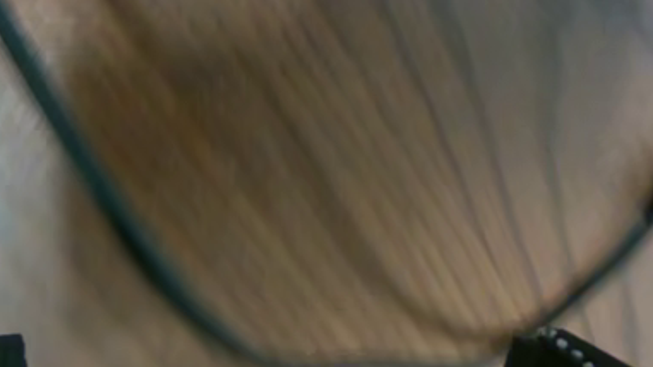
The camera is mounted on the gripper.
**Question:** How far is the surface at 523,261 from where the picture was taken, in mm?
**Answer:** 193

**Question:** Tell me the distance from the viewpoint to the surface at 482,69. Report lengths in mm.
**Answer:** 168

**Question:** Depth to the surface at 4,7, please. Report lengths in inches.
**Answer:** 4.5

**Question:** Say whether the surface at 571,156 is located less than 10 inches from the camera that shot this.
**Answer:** Yep

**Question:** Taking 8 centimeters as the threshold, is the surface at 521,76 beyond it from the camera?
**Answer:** Yep

